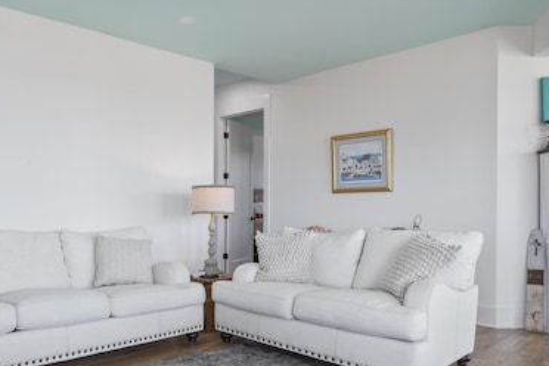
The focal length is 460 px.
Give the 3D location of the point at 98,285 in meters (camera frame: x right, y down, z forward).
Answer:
(-1.35, 0.78, 3.38)

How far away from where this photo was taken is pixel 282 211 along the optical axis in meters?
5.96

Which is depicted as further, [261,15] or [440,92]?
[440,92]

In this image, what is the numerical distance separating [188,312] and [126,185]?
1.50 metres

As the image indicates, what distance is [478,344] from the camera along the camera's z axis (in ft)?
12.3

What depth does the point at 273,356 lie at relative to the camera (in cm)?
325

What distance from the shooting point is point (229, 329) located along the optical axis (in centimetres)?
354

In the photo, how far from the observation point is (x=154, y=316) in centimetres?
326

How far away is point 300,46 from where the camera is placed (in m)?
4.74

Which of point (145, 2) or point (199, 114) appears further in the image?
point (199, 114)

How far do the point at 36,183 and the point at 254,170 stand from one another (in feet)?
13.3

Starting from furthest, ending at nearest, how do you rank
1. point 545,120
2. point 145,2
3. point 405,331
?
point 545,120 > point 145,2 > point 405,331

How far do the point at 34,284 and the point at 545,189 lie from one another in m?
4.27

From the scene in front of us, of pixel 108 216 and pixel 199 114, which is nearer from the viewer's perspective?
pixel 108 216

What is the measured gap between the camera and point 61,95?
153 inches

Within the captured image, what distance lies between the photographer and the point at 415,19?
4210 millimetres

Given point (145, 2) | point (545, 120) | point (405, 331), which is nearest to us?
point (405, 331)

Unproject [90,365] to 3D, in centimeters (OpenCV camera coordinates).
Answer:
(-124, 123, 296)

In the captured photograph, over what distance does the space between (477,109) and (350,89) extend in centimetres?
138

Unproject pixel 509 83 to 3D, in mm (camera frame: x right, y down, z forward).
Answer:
(2083, -886, 4493)

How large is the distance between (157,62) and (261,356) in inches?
120

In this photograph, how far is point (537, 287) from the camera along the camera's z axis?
4.29 meters

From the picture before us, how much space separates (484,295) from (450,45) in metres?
2.38
